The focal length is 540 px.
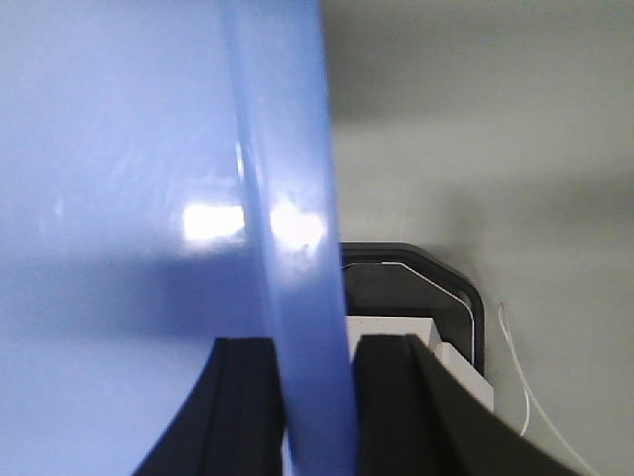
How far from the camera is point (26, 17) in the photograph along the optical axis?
0.12m

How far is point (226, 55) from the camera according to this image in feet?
0.40

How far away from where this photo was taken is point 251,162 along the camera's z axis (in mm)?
100

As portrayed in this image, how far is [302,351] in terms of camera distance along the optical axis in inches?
3.81

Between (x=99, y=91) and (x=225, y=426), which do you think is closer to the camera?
(x=225, y=426)

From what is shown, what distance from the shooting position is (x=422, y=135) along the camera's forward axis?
0.94 m

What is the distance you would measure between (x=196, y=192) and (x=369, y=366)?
5.9 cm

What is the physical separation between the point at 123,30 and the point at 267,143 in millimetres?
55

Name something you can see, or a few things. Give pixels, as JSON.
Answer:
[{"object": "thin white cable", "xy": [525, 394]}]

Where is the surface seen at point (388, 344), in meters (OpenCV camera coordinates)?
(0.014, 0.021, 0.104)

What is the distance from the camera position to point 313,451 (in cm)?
9.9

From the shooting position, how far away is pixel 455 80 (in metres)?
0.91

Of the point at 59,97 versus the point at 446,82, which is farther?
the point at 446,82

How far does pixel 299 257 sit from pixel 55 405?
99mm

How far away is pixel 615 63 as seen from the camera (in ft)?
3.14

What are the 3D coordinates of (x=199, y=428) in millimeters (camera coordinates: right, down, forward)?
(-18, 28, 80)

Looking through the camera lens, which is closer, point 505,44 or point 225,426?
point 225,426

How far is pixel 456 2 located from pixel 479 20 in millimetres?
54
